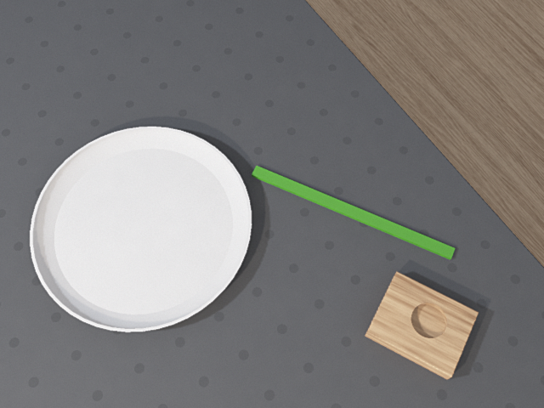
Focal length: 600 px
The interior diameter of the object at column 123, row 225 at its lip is 0.20 m.
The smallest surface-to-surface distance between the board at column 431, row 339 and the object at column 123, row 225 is 0.13 m.
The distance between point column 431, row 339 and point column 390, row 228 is 0.11 m.
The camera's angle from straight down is 24°.
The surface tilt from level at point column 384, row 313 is 0°.
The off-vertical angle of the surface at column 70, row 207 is 90°.
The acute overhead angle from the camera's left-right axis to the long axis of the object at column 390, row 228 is 25°.
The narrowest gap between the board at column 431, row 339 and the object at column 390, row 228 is 0.04 m.
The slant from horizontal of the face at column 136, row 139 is 32°.
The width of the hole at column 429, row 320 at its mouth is 0.03 m.
